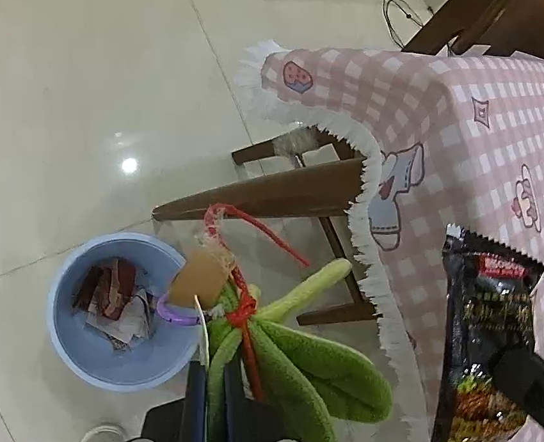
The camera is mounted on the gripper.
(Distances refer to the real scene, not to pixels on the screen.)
Length of the straight line joining the point at x=340, y=223 and the point at x=160, y=276?
Answer: 376 millimetres
Is the point at x=160, y=276 or is the point at x=340, y=223 the farther one from the camera?
Answer: The point at x=340, y=223
Need depth of the point at x=466, y=346 from the camera.
Answer: 130 millimetres
In the actual world, the point at x=543, y=304 is how far from the point at x=72, y=75?
Answer: 961 millimetres
